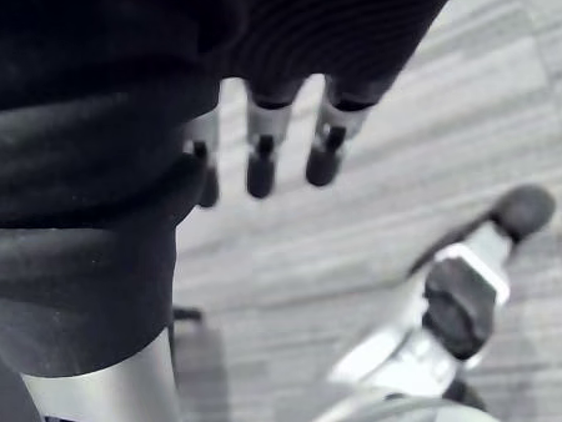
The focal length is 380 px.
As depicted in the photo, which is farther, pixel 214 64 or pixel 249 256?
pixel 249 256

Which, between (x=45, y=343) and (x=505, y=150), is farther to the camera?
(x=505, y=150)

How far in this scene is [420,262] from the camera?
0.62 meters

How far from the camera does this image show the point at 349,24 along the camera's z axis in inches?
3.02

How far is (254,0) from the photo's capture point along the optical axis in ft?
0.20

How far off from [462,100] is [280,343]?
0.51 meters

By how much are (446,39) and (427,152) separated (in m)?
0.20

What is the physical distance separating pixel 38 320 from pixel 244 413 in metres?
0.72

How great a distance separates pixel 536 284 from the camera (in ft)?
1.85

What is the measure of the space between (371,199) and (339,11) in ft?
2.05

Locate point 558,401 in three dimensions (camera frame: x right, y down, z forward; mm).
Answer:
(372, 257, 522)

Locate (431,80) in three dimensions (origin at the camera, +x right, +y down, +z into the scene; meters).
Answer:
(0.247, -0.215, 0.683)

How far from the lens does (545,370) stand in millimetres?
536

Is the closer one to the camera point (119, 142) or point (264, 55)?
point (119, 142)

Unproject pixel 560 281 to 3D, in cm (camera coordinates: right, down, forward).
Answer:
(38.1, 9.9, 55.3)

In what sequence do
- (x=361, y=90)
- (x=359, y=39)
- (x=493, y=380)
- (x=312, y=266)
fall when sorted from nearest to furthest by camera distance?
(x=359, y=39) → (x=361, y=90) → (x=493, y=380) → (x=312, y=266)

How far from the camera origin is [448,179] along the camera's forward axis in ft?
2.09

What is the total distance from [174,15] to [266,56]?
1.50 inches

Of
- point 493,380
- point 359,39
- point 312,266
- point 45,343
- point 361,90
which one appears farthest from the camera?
point 312,266

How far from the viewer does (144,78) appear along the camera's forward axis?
2.01 inches

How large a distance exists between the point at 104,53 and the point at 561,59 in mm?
737

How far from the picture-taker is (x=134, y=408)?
0.08m

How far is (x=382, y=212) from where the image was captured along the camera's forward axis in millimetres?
665
